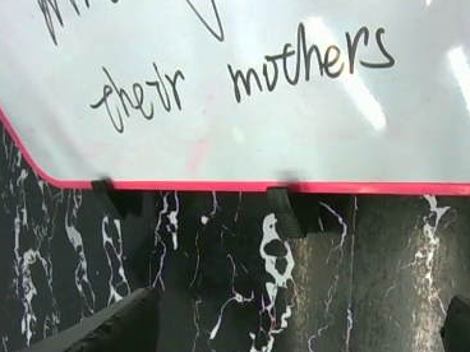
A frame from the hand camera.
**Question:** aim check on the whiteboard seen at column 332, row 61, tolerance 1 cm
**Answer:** No.

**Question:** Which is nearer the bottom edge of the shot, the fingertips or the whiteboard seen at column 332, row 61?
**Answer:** The fingertips.

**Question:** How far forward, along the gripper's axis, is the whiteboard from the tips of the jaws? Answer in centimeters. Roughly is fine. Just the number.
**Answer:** 11

